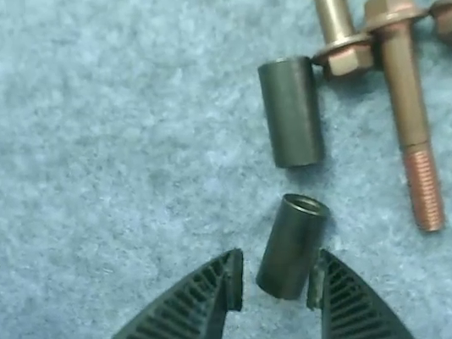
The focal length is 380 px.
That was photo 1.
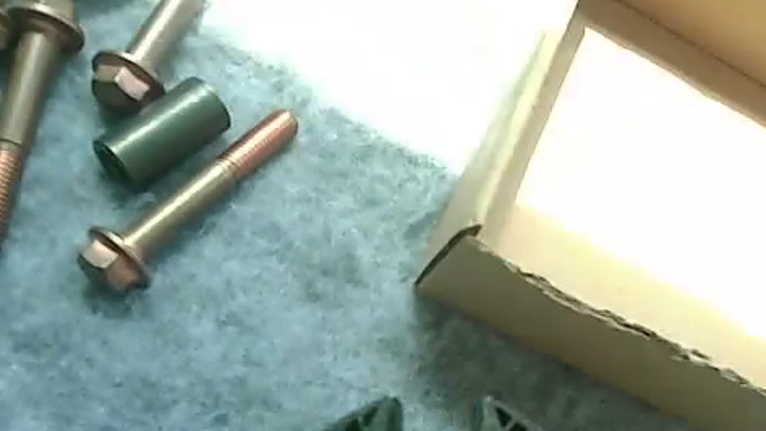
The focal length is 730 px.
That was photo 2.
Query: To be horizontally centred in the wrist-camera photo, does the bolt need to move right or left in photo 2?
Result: Right.
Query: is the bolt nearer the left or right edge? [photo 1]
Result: Right.
